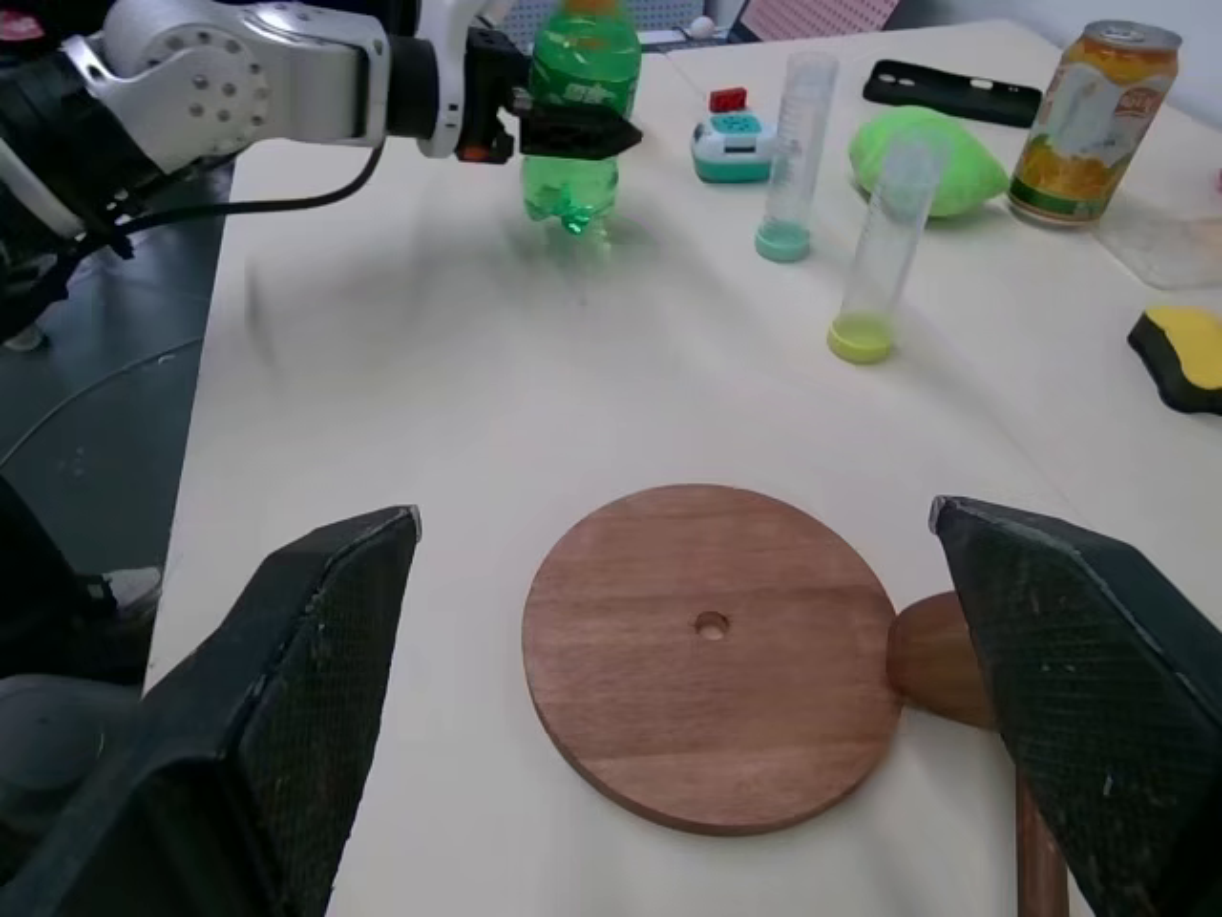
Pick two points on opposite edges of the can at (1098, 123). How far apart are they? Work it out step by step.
Real size ≈ 6.4 cm
Opposite edges: (1045, 97), (1139, 144)
Apparent size = √((1139 − 1045)² + (144 − 97)²) = 105 px
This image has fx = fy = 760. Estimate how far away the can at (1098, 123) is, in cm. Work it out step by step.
Distance from the camera = focal length × real size / apparent size = 760 × 6.4 / 105 = 46.3 cm
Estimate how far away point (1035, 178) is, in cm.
49.9
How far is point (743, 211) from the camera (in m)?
0.52
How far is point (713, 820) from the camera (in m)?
0.23
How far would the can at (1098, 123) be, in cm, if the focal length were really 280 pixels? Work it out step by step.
Distance from the camera = focal length × real size / apparent size = 280 × 6.4 / 105 = 17.1 cm
